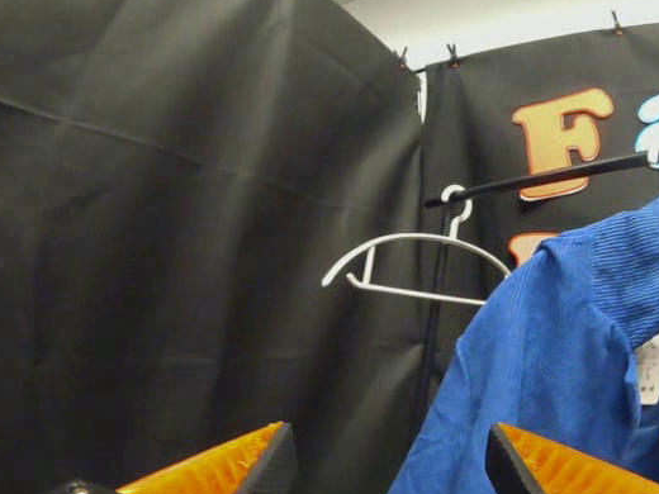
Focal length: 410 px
Judging by eye, pixel (x=289, y=61) is 807 millimeters from the camera.
Judging by eye, pixel (x=252, y=208) is 740 millimeters from the camera.
Judging by eye, pixel (x=393, y=202) is 1077 millimeters from the camera.
